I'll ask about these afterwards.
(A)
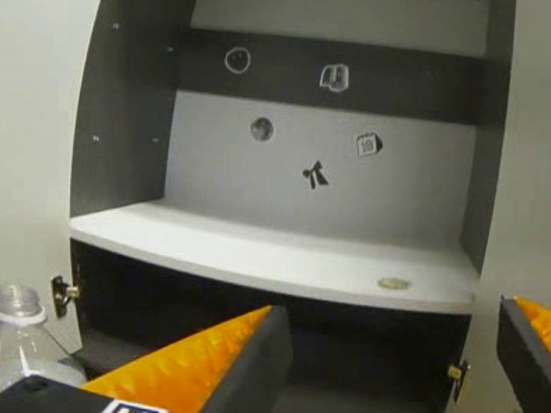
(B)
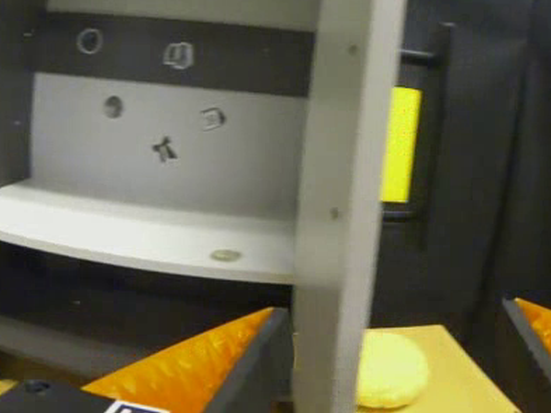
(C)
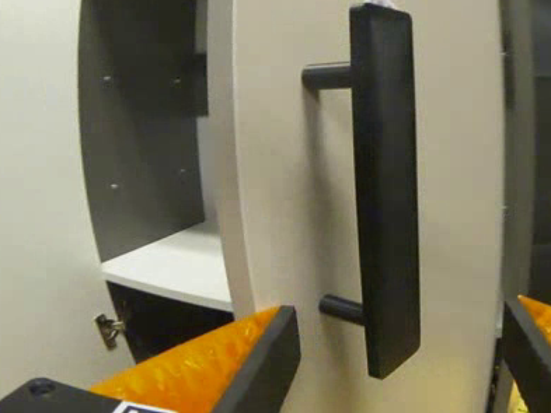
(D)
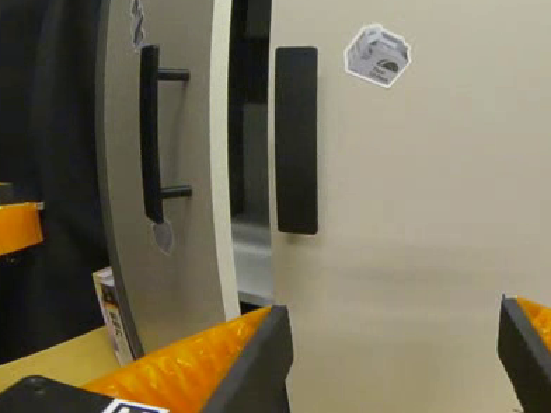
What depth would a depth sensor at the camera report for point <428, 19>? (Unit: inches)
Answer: Approx. 10.4 inches.
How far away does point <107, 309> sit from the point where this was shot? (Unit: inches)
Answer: Approx. 24.2 inches.
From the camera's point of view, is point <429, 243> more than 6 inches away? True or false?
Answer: True.
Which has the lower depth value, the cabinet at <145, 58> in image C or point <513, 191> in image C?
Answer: Point <513, 191> in image C.
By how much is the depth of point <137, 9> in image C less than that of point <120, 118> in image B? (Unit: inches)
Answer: 4.6 inches.
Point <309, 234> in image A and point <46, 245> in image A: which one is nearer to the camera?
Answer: Point <46, 245> in image A.
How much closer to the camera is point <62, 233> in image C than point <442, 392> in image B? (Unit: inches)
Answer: 9.4 inches.
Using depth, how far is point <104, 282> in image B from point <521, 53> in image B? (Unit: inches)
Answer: Approx. 44.2 inches.
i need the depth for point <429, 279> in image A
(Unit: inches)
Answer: Approx. 18.6 inches.
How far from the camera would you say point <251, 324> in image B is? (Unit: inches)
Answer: Approx. 5.8 inches.
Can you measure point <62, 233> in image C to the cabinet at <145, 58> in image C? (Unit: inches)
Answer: Approx. 11.9 inches.
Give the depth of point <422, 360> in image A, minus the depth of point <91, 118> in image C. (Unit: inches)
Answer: 5.0 inches.
